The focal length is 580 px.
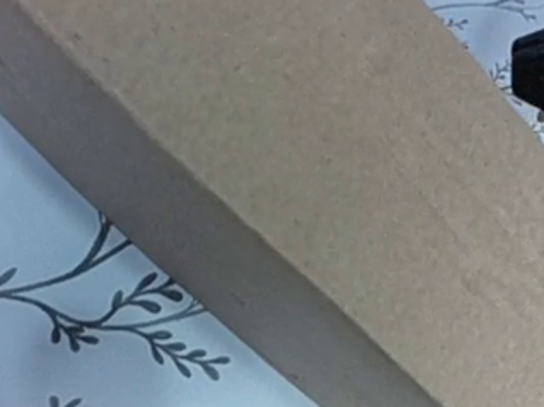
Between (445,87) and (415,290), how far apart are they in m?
0.03

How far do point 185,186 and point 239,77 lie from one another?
1.8cm

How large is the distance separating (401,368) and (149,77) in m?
0.06

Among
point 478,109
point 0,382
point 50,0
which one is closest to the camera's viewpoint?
point 50,0

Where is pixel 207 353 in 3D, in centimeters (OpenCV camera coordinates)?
(-1.9, 4.4, 16.7)

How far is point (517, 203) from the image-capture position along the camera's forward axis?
98 millimetres

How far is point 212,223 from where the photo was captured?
0.09 meters

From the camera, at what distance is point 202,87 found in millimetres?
80

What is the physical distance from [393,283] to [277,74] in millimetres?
37

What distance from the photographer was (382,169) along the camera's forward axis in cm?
8.9

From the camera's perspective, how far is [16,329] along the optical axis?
147 mm

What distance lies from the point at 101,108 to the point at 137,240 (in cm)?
7.4

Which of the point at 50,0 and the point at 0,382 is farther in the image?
the point at 0,382

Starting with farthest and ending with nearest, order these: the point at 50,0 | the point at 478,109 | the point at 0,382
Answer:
the point at 0,382, the point at 478,109, the point at 50,0

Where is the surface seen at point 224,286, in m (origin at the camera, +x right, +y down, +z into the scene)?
(-0.010, 0.018, 0.124)

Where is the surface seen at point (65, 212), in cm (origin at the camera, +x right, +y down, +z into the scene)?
(-5.8, 0.3, 15.6)

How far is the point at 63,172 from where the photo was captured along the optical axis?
15.1 cm

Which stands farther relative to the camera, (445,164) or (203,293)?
(203,293)

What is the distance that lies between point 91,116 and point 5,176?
76mm

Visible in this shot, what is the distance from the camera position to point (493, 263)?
9.5 centimetres

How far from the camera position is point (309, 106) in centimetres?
8.6

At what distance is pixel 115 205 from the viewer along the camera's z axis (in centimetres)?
13.7

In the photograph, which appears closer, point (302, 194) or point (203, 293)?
point (302, 194)
